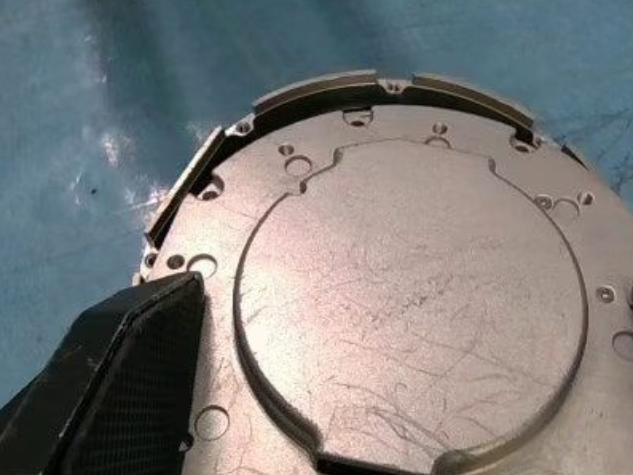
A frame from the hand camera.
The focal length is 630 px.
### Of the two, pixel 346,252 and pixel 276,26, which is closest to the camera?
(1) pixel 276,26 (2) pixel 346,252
(2)

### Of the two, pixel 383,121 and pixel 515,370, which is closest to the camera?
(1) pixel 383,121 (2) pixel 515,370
(2)

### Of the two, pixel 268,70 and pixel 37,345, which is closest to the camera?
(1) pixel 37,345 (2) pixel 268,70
(1)

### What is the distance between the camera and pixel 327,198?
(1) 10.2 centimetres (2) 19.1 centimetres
(1)

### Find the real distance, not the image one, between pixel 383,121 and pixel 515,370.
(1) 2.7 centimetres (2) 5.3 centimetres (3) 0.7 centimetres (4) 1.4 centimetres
(2)

